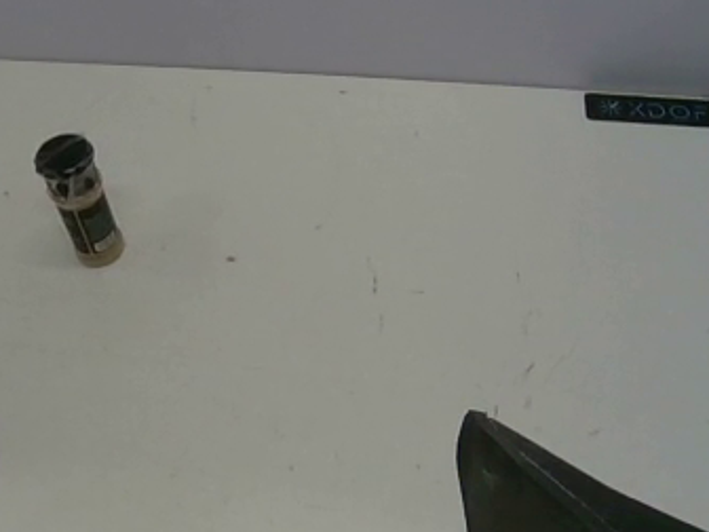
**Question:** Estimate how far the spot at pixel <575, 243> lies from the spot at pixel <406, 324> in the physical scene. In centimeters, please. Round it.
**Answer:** roughly 15 centimeters

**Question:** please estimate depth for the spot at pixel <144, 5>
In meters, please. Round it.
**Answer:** Around 0.72 meters.

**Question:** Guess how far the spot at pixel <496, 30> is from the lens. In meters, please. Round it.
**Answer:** 0.72 meters from the camera.

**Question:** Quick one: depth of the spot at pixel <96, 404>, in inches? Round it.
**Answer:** About 22 inches from the camera.

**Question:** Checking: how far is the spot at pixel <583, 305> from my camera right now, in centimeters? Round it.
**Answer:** 62 centimeters from the camera.

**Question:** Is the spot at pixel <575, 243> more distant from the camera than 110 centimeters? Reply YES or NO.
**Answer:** NO

